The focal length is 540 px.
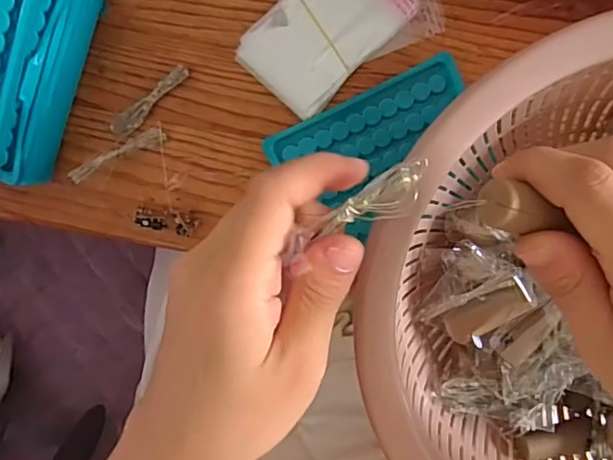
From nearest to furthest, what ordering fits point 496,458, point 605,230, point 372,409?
1. point 605,230
2. point 372,409
3. point 496,458

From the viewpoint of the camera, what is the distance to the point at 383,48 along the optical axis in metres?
0.345

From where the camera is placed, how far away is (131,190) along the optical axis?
14.83 inches

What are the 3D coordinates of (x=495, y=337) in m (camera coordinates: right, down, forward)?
(0.107, 0.061, 0.298)

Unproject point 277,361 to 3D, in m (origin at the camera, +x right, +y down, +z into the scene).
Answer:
(-0.009, 0.044, 0.183)

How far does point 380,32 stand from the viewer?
0.341 metres

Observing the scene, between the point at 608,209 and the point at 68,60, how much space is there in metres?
0.317

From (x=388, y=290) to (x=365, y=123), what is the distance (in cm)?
14.0

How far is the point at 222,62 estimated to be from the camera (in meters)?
0.360

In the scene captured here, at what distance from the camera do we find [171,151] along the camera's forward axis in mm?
370

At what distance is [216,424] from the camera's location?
186 mm

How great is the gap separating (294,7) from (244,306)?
23.5 centimetres

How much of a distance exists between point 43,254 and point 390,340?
34.8cm

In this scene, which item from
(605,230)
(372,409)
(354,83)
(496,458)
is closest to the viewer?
(605,230)

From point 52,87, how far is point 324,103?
0.534 ft

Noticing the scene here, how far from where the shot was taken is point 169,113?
36.6 cm

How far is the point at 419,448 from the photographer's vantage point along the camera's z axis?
26.4cm

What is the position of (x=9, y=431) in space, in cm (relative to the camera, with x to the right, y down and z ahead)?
(-24.9, 17.1, 49.3)

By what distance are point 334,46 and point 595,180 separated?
225mm

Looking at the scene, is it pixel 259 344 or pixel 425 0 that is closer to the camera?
pixel 259 344

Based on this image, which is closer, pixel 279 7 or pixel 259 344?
pixel 259 344

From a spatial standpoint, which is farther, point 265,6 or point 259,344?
point 265,6

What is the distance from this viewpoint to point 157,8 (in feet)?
1.186
